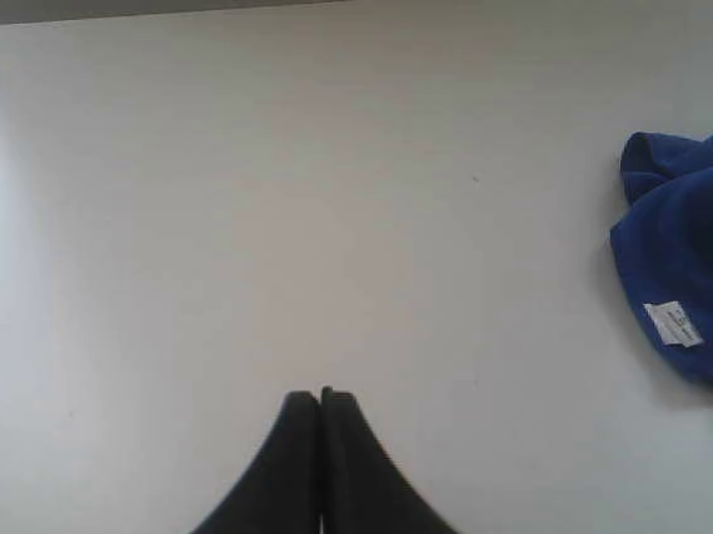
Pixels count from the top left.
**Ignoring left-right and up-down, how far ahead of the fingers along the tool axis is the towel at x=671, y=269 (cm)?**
Looks like 19.1 cm.

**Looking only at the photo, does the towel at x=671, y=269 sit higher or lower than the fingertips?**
The towel at x=671, y=269 is higher in the photo.

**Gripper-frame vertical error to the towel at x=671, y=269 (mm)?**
Shift 36 mm down.

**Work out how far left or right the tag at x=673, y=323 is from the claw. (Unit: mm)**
168 mm to the right or so.

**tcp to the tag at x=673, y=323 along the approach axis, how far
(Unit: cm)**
16.4 cm in the pointing direction.

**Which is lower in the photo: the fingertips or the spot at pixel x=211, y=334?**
The fingertips are lower in the photo.

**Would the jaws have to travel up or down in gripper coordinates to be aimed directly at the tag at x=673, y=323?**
Move the gripper down.

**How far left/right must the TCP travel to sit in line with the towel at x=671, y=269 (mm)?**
Roughly 178 mm to the right.

